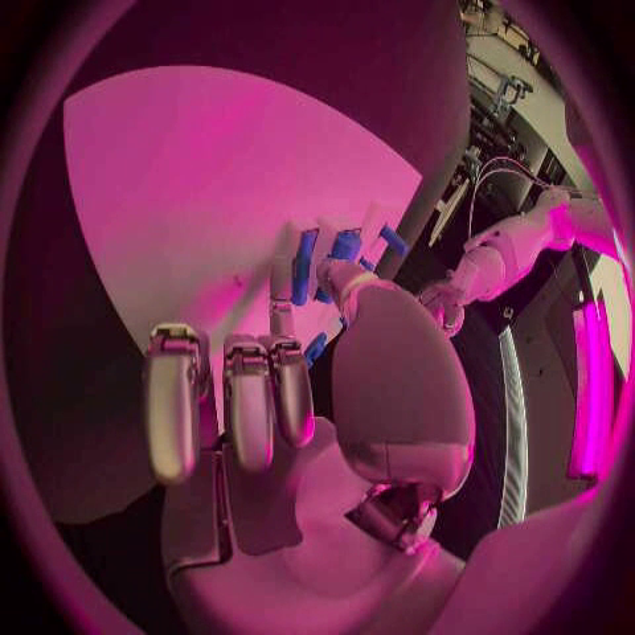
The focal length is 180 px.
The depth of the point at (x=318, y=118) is 8.0 centimetres.
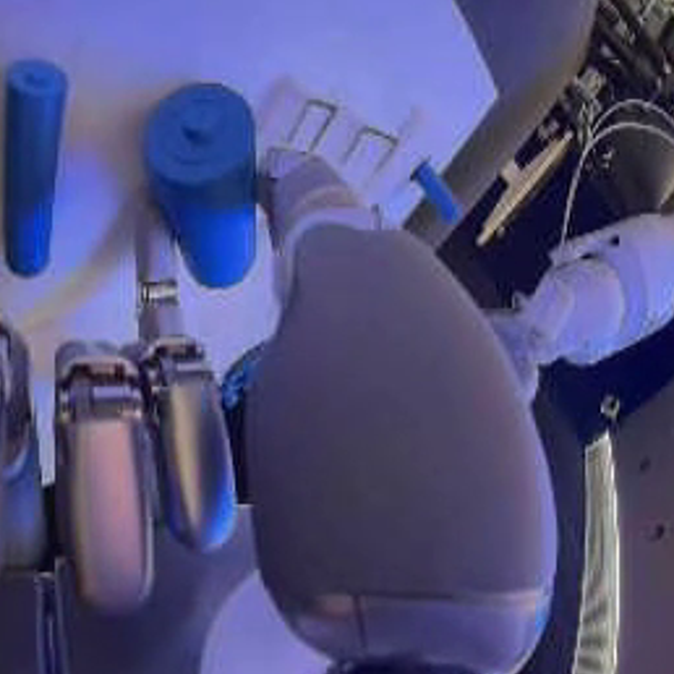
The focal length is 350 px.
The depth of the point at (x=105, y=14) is 5.7 centimetres.
